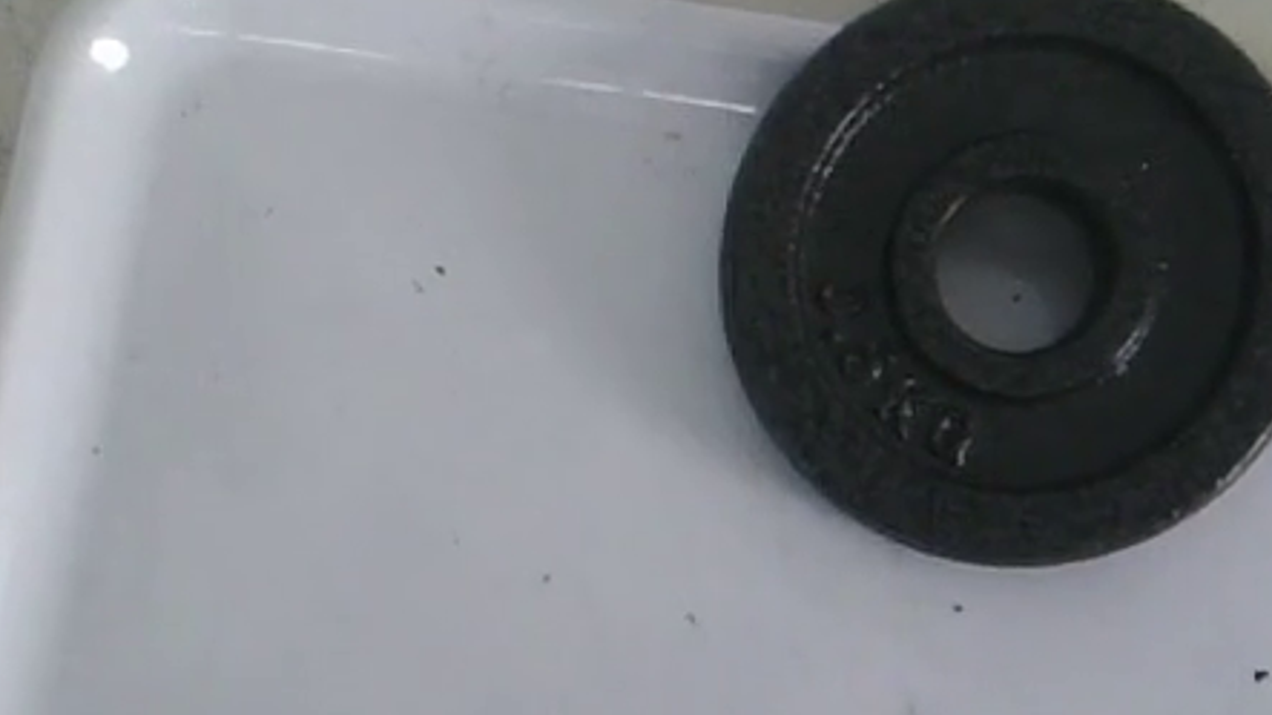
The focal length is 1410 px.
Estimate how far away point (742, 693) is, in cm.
22.7
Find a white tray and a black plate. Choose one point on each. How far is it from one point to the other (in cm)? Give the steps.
White tray: pixel (498, 633), depth ≈ 23.0 cm
Black plate: pixel (1026, 262), depth ≈ 22.0 cm
Offset across the image ≈ 10.2 cm
Depth offset = 23.0 - 22.0 = 1.0 cm
Total distance = sqrt(offset across the image^2 + depth offset^2) = sqrt(10.2^2 + 1.0^2) = 10.2 cm
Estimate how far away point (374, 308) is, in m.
0.237
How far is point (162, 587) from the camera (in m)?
0.233
